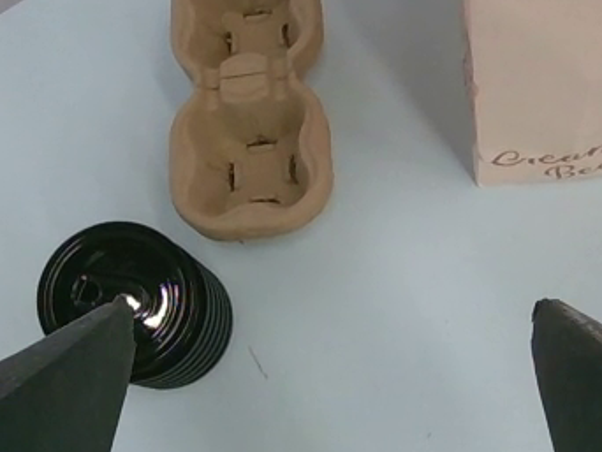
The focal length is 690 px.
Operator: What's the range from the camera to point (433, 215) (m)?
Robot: Around 0.47 m.
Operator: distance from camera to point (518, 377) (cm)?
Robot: Around 43 cm.
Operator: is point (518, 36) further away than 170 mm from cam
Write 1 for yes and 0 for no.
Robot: 1
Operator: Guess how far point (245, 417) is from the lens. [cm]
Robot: Around 46 cm.
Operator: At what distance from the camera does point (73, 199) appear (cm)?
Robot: Around 54 cm.
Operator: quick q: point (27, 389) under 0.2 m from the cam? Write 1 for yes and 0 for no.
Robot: 1
